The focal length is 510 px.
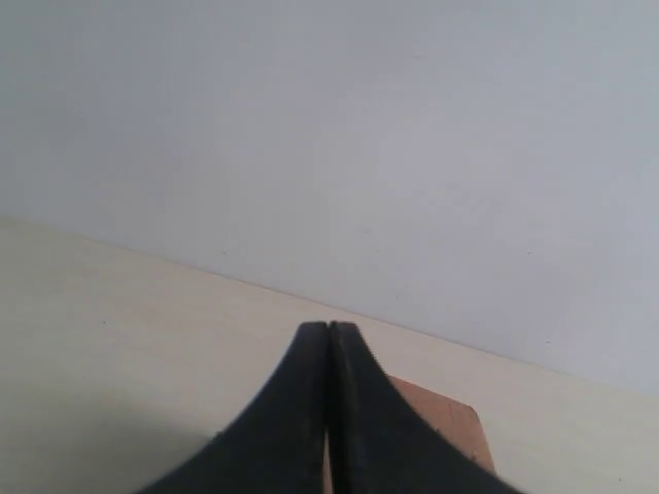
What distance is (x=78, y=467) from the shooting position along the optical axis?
0.353 meters

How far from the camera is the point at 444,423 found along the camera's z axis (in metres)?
0.358

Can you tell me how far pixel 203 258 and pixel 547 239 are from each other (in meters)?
0.468

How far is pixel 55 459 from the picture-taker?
13.87 inches

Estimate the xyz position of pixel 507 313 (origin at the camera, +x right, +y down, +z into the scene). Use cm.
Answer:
(26.1, 13.0, 74.0)

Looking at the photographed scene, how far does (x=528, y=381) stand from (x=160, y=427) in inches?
20.55

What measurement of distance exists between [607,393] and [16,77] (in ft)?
2.952

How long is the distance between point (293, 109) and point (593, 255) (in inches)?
18.14

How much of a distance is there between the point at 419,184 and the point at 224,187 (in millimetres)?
250

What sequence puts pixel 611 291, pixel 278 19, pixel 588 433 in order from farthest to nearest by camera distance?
pixel 611 291 → pixel 588 433 → pixel 278 19

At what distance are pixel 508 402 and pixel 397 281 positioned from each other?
0.205 metres

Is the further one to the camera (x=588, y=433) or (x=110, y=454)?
(x=588, y=433)

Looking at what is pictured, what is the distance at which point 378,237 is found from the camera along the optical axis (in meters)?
0.682

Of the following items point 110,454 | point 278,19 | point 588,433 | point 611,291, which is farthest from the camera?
point 611,291

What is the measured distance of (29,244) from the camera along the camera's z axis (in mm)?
601

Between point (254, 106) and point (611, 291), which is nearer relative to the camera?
point (254, 106)

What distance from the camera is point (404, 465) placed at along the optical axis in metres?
0.064

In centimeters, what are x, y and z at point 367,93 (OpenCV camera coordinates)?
(4.7, -15.7, 60.9)

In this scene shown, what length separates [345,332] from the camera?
109 mm

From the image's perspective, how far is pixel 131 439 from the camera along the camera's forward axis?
0.389 metres

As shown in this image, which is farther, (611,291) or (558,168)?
(611,291)

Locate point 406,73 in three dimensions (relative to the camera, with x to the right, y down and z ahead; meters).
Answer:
(0.093, -0.178, 0.603)

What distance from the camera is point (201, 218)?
0.657m
